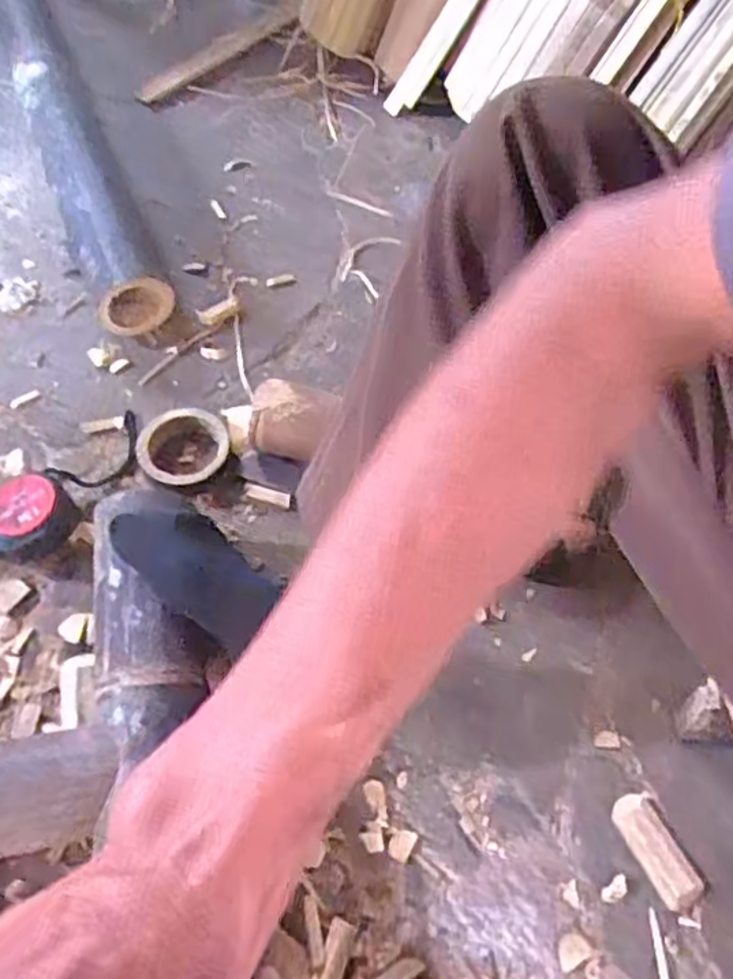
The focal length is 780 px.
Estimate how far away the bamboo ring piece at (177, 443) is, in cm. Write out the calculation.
Edge pixels: (135, 448), (231, 448)
Physical size ≈ 9.0 cm
Apparent size = 231 − 135 = 96 px
Depth = focal length × physical size / apparent size = 780 × 9.0 / 96 = 73.1 cm
